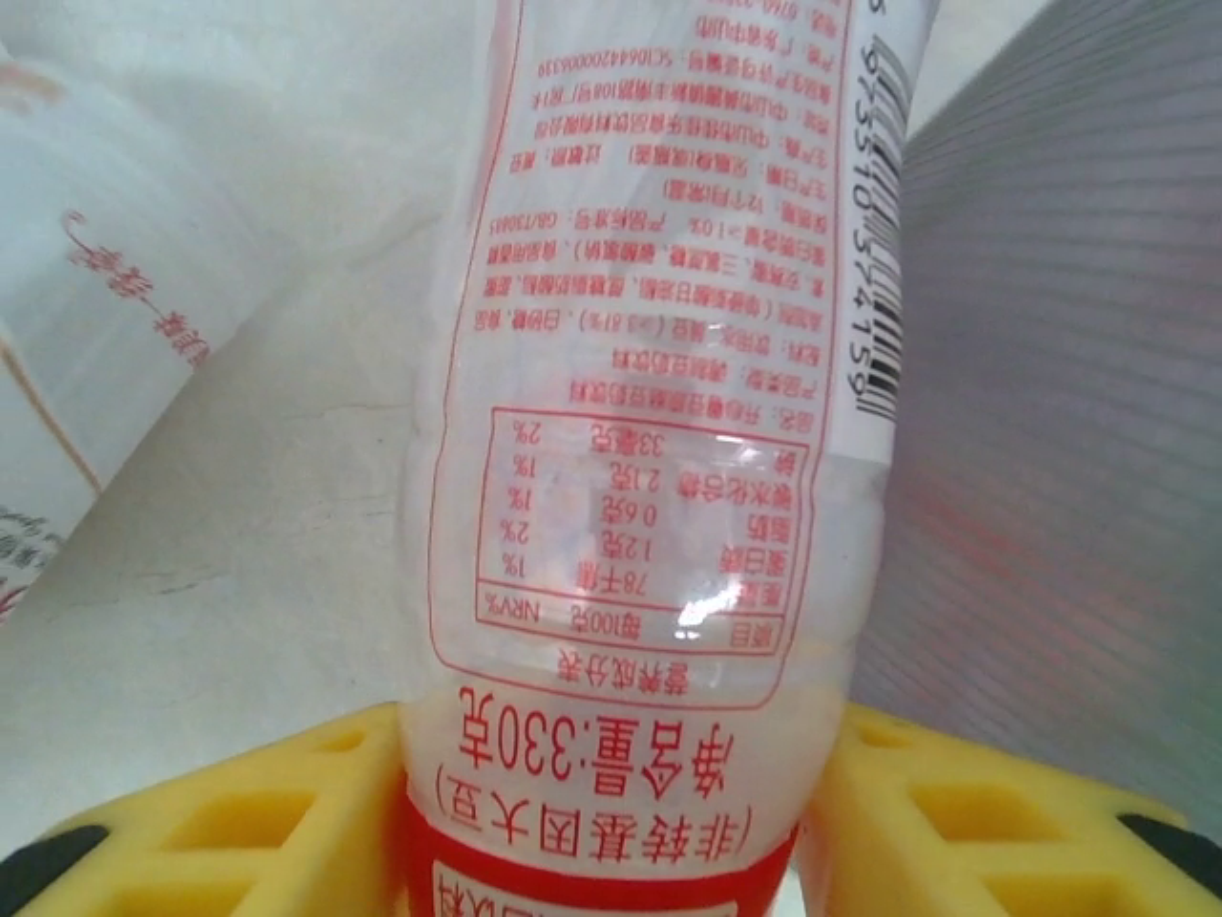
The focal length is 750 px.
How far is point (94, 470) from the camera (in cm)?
13.6
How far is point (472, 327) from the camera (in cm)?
6.8
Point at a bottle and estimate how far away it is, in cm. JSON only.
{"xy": [642, 526], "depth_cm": 6.1}
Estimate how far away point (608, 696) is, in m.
0.061
